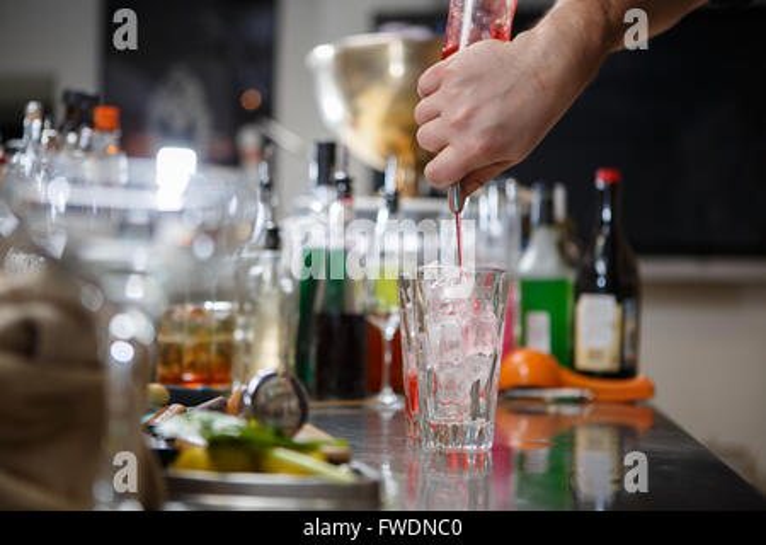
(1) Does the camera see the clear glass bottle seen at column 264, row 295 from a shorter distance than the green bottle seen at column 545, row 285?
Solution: Yes
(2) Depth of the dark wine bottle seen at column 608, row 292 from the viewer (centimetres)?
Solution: Approx. 183.3 centimetres
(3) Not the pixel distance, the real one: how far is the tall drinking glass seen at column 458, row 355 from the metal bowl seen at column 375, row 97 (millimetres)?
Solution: Approx. 835 millimetres
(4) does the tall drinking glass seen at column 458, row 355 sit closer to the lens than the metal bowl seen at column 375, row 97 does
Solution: Yes
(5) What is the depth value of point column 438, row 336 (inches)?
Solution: Approx. 49.9 inches
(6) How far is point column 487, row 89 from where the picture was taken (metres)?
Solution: Approx. 1.365 metres
